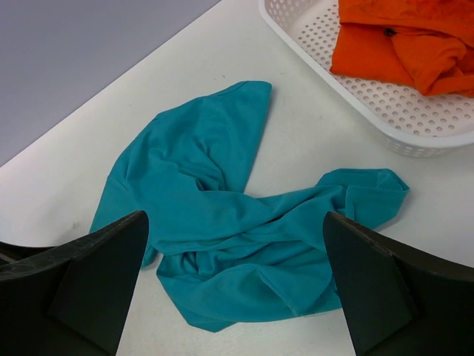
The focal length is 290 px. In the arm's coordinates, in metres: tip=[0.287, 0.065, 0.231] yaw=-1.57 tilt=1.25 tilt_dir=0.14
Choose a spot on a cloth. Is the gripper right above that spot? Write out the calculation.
Cloth: at (208, 233)
Spot straight below the gripper: (308, 254)
Gap right in the image ≈ -0.124 m
Gap up in the image ≈ 0.029 m
Image right, in the arm's axes = (cos(yaw), sin(yaw)) = (cos(-1.57), sin(-1.57)) = (0.001, -1.000)
Image up, in the arm's axes = (-sin(yaw), cos(yaw)) = (1.000, 0.001)
Move = gap right * image right + gap up * image up = -0.124 * (0.001, -1.000) + 0.029 * (1.000, 0.001) = (0.029, 0.124) m
Target = tip + move = (0.287, 0.065) + (0.029, 0.124) = (0.316, 0.189) m
Length of the move = sqrt(0.029^2 + 0.124^2) = 0.127 m
Lined up (within 0.02 m)? 0.127 >= 0.02, so no
